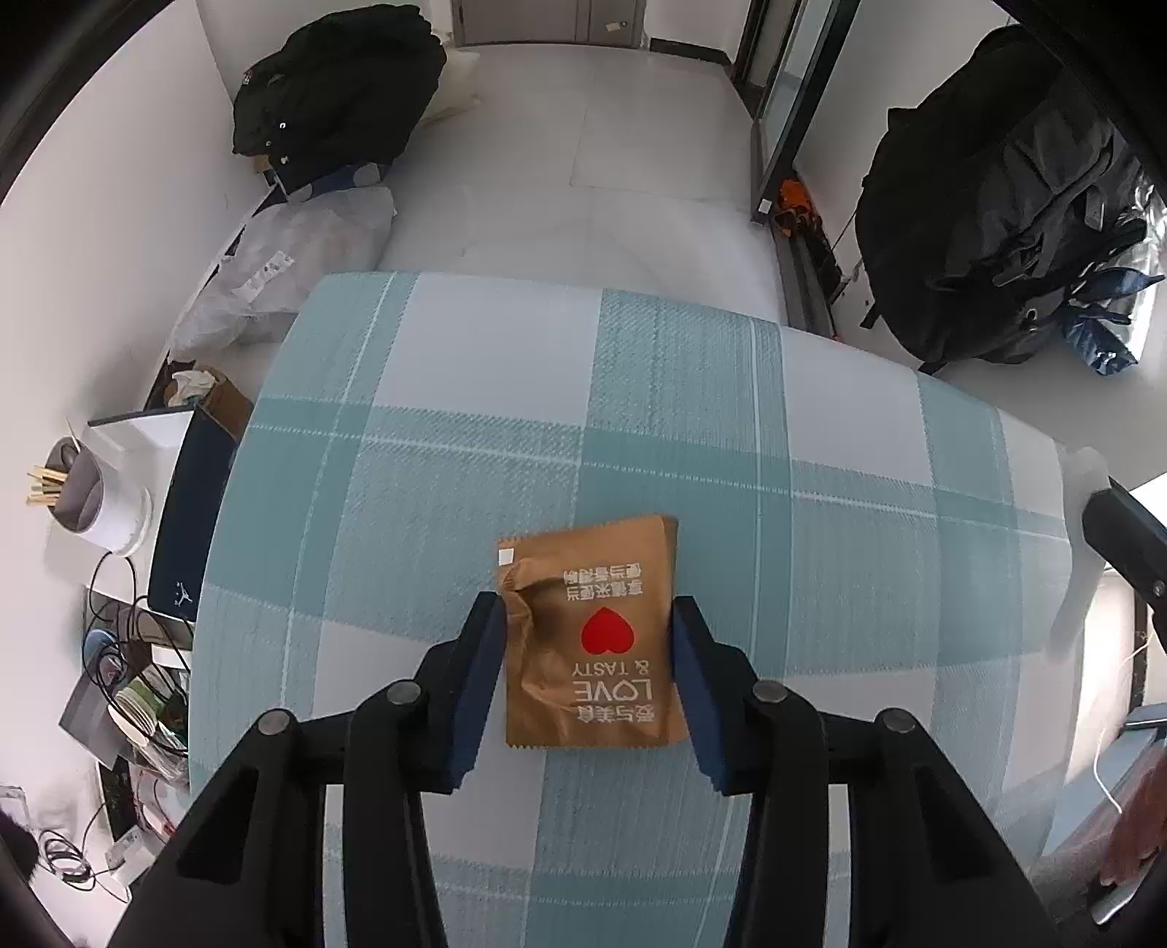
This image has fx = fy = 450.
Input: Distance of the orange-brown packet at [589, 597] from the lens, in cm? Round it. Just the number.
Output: 12
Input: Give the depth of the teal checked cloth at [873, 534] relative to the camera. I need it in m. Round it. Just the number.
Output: 0.14
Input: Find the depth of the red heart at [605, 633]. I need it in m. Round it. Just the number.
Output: 0.12
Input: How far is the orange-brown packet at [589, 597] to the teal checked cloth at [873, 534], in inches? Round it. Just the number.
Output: 4
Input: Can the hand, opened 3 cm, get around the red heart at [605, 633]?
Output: Yes.
